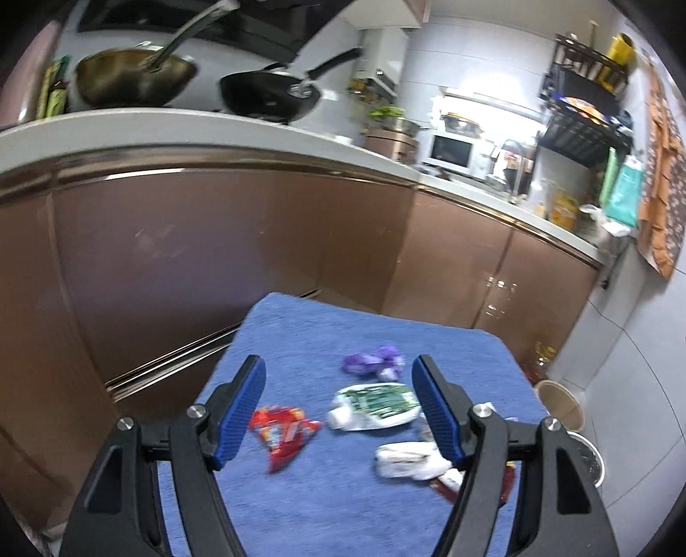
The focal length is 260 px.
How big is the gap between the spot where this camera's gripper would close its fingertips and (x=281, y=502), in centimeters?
20.5

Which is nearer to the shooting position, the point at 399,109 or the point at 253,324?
the point at 253,324

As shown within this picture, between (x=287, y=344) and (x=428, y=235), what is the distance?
875mm

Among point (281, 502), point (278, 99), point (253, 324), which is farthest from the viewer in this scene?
point (278, 99)

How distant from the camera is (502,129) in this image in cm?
124.9

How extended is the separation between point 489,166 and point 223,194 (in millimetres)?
1469

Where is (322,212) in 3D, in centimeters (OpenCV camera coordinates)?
(-4.0, -17.8, 59.6)

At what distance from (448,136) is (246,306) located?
1545 mm

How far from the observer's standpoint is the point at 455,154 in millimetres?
1340

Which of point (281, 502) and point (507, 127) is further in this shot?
point (507, 127)

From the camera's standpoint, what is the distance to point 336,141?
50.6 centimetres

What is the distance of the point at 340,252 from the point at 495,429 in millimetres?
698

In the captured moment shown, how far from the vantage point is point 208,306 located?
42.7 cm

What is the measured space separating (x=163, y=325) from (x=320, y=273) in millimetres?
429

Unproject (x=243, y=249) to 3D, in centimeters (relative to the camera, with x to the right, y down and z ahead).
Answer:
(-17.3, -7.0, 44.9)

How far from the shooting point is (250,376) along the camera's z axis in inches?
3.80

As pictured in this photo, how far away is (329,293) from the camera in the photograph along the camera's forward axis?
2.607ft

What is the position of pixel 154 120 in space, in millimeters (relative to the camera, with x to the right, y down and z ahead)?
(-223, -202, 207)

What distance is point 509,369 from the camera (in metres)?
0.472

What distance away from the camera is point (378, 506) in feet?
0.689

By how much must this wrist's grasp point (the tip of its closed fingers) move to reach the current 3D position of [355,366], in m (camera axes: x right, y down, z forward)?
(0.025, 0.084, 0.259)

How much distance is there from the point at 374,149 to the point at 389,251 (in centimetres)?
68.0

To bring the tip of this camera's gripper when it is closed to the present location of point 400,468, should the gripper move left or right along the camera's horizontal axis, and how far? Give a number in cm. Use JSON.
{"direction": "right", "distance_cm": 6.7}

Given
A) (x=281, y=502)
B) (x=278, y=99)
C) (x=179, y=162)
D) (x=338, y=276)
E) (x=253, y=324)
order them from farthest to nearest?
(x=338, y=276) → (x=278, y=99) → (x=253, y=324) → (x=179, y=162) → (x=281, y=502)

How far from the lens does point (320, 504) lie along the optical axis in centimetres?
20.4

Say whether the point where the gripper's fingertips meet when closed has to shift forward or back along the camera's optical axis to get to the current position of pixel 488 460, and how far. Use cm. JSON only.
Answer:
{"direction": "back", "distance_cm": 8.0}

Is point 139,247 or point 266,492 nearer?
point 266,492
